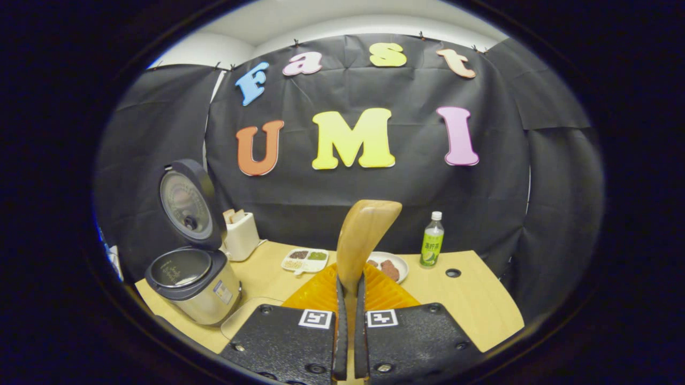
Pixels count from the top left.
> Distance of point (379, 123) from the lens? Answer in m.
Looks like 0.689 metres.
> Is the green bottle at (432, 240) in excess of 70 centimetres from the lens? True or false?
False.
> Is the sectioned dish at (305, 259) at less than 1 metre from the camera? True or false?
True.
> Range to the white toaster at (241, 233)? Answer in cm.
The white toaster at (241, 233) sits about 57.3 centimetres away.
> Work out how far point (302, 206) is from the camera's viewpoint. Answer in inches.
About 30.5 inches from the camera.
